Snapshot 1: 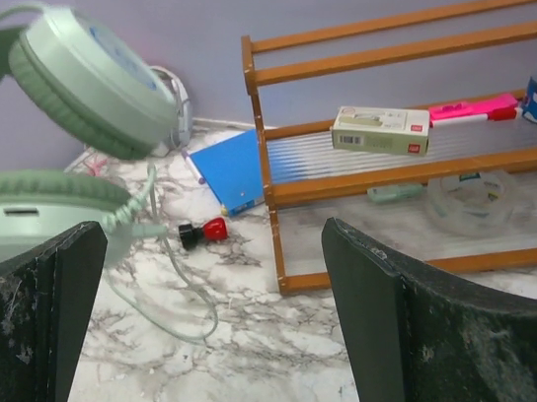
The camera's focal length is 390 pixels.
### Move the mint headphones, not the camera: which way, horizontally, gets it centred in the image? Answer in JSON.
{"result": "right"}

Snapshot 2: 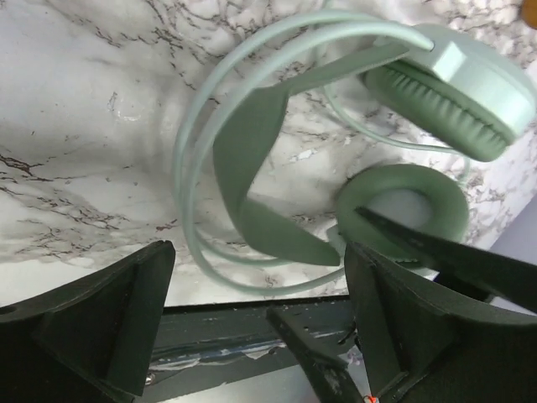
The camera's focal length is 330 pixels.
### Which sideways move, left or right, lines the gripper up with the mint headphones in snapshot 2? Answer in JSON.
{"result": "right"}

